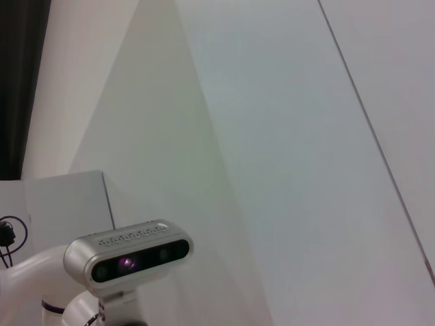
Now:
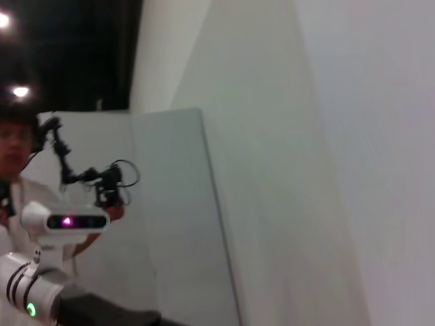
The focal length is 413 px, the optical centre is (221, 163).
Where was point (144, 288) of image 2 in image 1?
out of view
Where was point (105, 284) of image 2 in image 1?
out of view
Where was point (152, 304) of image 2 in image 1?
out of view
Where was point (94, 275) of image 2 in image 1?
out of view
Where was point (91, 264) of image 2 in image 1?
out of view
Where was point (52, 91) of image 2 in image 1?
out of view
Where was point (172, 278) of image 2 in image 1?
out of view
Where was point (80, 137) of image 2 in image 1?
out of view
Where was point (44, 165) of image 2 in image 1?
out of view
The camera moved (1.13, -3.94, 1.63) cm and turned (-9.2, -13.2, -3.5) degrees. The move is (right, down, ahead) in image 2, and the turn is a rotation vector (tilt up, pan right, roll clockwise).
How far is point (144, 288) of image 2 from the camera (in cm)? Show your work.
In image 1: out of view, so can't triangulate
Depth by eye ≈ 212.2 cm
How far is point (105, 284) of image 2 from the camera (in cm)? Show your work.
In image 1: out of view, so can't triangulate
Depth by eye ≈ 208.8 cm
